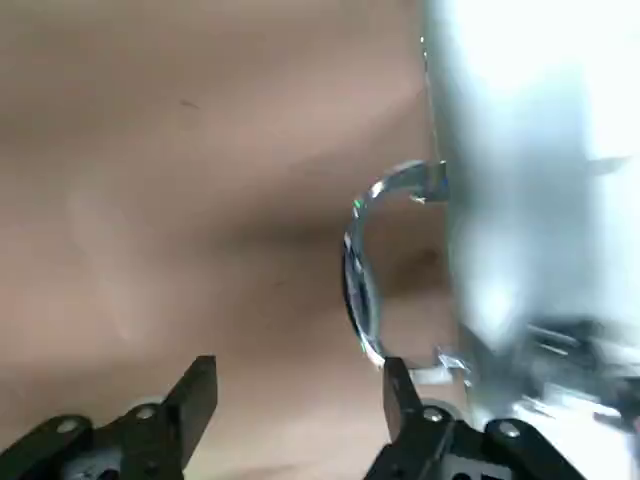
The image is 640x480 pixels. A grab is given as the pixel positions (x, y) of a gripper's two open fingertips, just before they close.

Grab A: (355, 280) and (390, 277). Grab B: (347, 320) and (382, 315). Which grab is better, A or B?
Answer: B

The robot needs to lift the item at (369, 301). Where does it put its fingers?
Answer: [[335, 295], [382, 284]]

